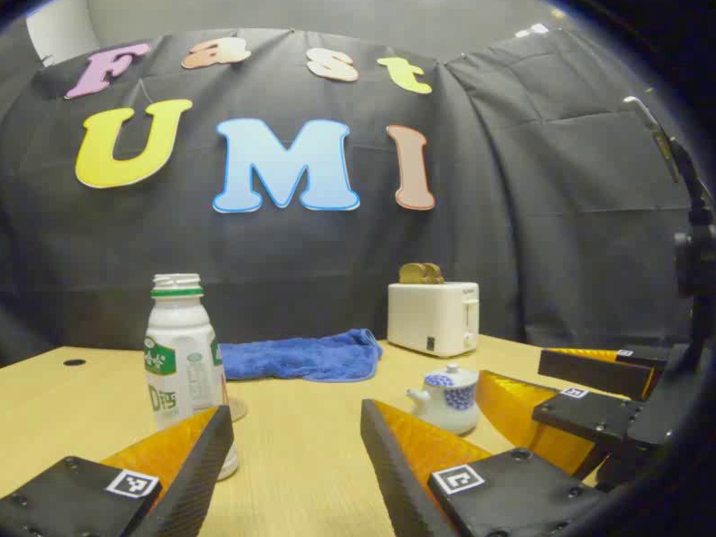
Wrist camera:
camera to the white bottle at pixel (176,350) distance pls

6.3 inches

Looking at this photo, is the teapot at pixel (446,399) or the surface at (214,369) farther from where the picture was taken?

the teapot at pixel (446,399)

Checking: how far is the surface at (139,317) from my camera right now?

22.1 inches

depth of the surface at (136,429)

8.7 inches

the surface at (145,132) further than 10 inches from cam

yes

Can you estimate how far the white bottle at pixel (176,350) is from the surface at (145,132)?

31.4 inches

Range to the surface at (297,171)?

27.1 inches

